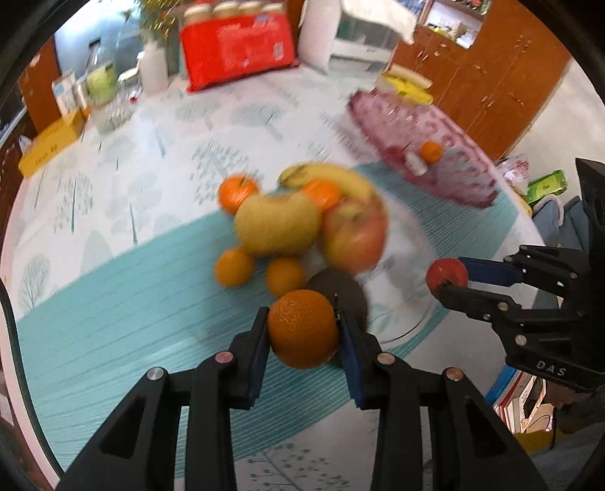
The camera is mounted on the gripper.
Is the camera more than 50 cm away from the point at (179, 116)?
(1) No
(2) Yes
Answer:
(1)
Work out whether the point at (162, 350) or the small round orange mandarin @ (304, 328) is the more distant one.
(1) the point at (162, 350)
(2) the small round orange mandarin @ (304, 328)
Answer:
(1)
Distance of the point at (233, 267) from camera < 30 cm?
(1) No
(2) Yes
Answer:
(2)
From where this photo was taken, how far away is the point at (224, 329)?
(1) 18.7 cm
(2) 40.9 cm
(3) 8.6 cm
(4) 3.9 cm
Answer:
(1)
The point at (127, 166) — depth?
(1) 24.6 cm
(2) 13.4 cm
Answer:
(1)
